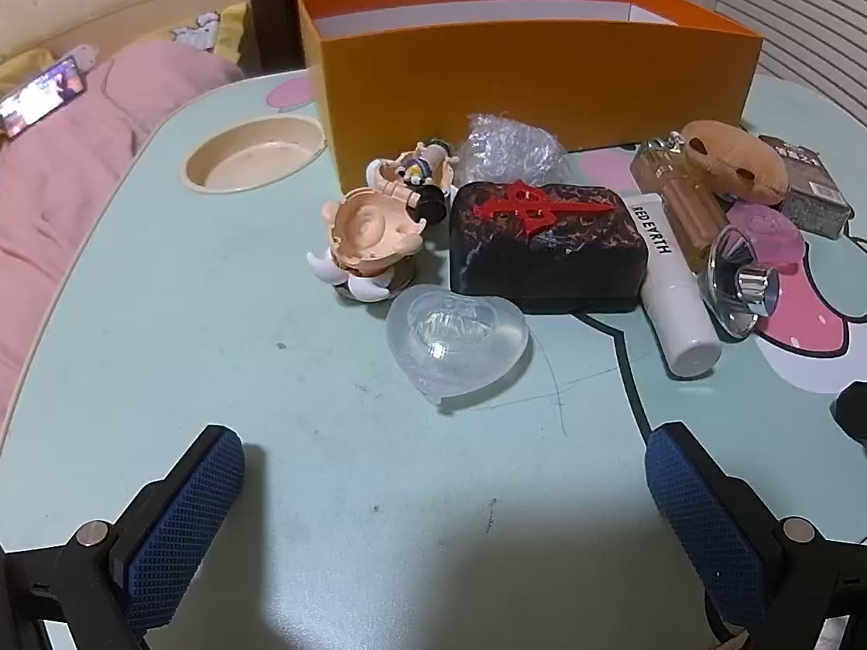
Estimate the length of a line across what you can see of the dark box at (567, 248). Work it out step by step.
Actual span ≈ 5.7 cm
Edge pixels: (450, 245), (646, 251)
Apparent span = √((646 - 450)² + (251 - 245)²) = 196 px
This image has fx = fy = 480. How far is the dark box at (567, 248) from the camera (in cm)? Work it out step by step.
Depth = focal length × actual span / apparent span = 480 × 5.7 / 196 = 14.0 cm
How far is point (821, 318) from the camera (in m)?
0.14
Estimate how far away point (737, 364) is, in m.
0.13
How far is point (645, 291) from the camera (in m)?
0.14
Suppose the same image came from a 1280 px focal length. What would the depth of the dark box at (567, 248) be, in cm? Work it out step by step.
Depth = focal length × actual span / apparent span = 1280 × 5.7 / 196 = 37.2 cm
